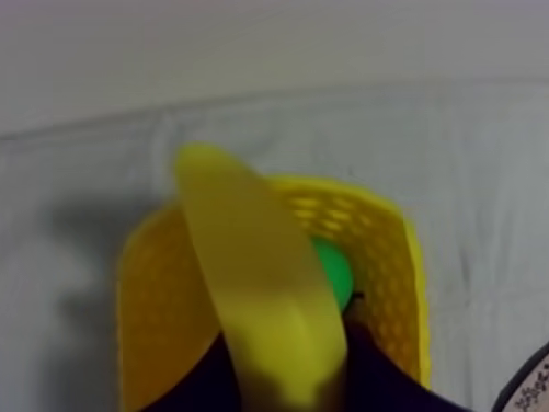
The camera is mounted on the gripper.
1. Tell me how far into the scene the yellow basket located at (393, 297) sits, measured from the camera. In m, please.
I'd say 0.271 m.
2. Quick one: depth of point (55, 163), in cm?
Estimated at 41.8 cm.
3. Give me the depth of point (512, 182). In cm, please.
37.1 cm or so.
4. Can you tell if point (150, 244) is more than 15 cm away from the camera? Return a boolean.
true
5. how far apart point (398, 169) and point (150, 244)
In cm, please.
It comes to 23.4 cm.
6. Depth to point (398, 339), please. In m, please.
0.258 m from the camera.
